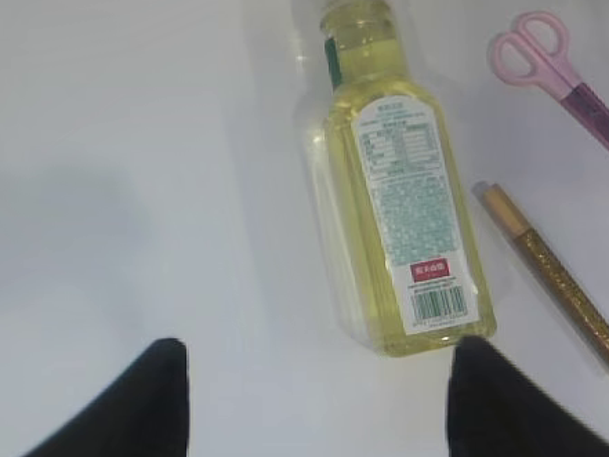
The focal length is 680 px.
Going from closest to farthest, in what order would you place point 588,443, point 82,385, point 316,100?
point 588,443, point 82,385, point 316,100

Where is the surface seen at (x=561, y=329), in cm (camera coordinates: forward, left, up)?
(39.5, -14.8, -5.8)

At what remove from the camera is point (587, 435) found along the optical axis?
0.288 ft

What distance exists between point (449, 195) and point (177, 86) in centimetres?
17.2

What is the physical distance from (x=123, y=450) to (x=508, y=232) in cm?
34.0

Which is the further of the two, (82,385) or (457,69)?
(457,69)

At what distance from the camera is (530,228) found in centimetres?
39.0

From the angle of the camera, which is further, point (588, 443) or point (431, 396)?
point (431, 396)

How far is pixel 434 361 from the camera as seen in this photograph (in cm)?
38.6

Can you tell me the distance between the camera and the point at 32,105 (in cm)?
38.9

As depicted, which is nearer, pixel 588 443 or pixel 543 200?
pixel 588 443

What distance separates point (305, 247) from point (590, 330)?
167mm

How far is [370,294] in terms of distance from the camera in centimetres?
34.4

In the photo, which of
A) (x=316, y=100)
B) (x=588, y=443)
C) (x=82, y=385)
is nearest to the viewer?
(x=588, y=443)

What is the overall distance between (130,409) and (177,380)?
1.7 centimetres

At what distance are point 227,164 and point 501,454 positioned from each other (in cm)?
31.5

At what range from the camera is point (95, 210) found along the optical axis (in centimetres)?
38.3

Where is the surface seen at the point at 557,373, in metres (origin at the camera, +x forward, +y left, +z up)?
(0.391, -0.144, -0.082)

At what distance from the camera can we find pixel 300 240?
38.9cm

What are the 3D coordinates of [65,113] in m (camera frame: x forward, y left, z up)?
(0.389, 0.137, 0.066)

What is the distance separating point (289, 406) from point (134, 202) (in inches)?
5.62

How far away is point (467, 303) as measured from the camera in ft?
1.082

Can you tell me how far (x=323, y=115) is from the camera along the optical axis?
1.319 feet
